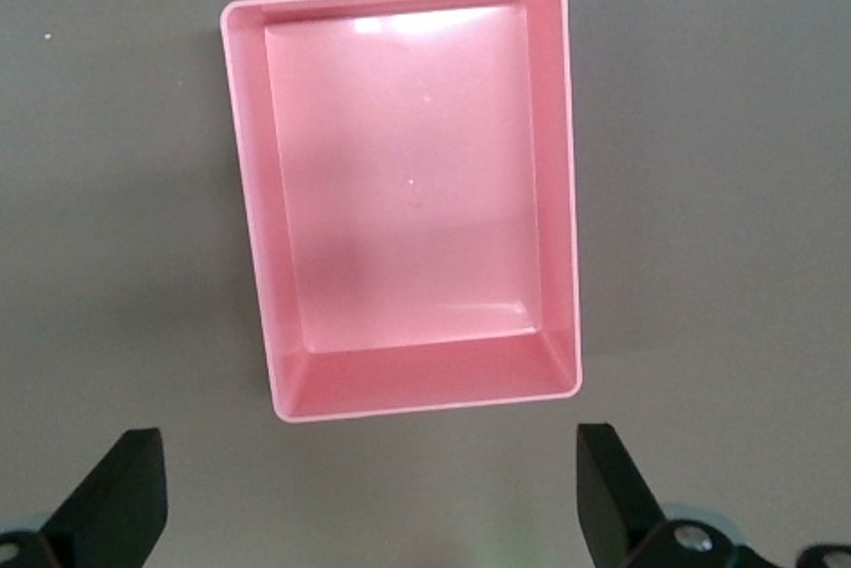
> In the direction the gripper is pointing, how far off is the pink bin at pixel x=402, y=112?
[A] 442 millimetres [B] 641 millimetres
A
> I'm trying to aim at the pink bin at pixel x=402, y=112 — tell me the sideways and up/down shift.
[A] right: 3 millimetres and down: 69 millimetres [B] right: 3 millimetres and up: 69 millimetres
B
